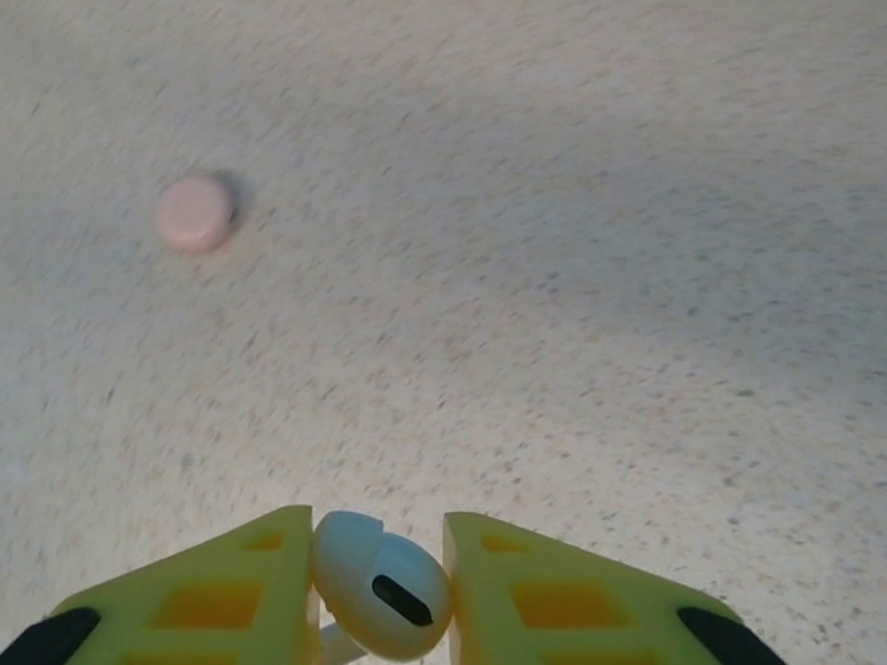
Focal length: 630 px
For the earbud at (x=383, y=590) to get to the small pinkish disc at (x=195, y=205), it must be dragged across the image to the left.
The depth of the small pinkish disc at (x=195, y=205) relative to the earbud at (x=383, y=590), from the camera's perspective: farther.
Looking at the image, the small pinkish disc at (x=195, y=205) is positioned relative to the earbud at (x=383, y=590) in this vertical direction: up.
